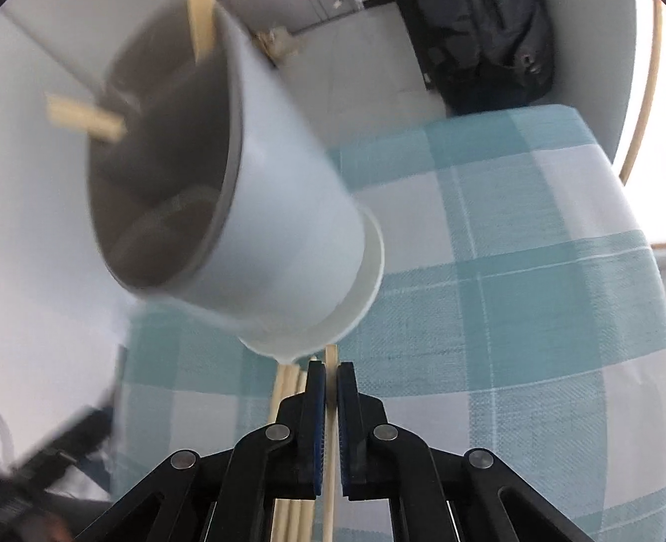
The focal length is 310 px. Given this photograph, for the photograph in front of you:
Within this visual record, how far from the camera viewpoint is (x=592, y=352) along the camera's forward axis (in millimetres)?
110

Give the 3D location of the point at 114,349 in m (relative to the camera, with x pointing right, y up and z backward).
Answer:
(-0.762, -0.258, -0.846)

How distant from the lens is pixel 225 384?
0.196 metres

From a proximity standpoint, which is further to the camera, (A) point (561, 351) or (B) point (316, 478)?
(A) point (561, 351)

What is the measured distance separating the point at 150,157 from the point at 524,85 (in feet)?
1.266

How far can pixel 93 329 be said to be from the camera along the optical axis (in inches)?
30.98

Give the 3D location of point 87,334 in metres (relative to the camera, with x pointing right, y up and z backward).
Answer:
(-0.815, -0.191, -0.760)

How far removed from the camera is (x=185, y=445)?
18.6cm

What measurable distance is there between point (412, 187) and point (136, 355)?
296 millimetres

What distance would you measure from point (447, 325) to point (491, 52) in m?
0.326

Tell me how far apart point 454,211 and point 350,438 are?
0.505ft

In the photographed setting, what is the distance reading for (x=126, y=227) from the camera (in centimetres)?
13.1

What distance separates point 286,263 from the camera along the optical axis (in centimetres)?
11.7

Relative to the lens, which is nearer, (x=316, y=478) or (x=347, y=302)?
(x=316, y=478)

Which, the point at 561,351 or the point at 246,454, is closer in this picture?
the point at 246,454

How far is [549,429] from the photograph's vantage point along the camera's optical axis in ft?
0.344

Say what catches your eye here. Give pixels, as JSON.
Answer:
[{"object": "single chopstick", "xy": [329, 483]}]

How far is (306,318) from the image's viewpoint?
15.0cm
